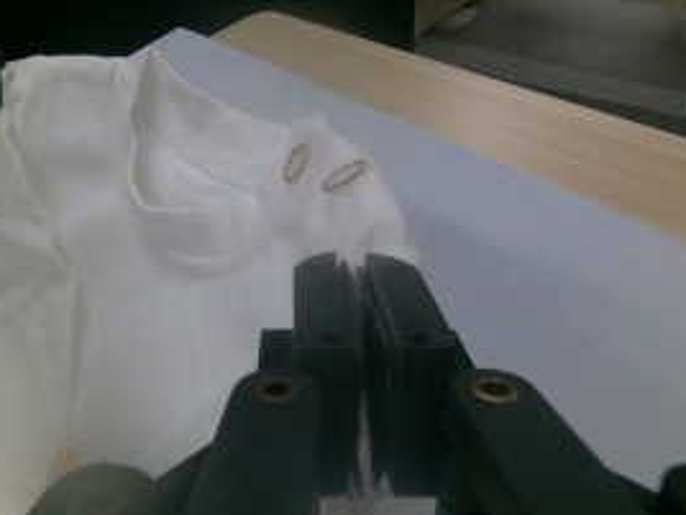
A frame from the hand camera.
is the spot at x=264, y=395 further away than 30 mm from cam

Yes

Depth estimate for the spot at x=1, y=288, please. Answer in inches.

10.6 in

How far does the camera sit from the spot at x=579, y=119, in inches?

15.1 in

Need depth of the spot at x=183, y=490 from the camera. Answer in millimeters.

59 mm

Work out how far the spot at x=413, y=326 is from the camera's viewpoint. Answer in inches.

3.2 in

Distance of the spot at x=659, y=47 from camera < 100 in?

Yes

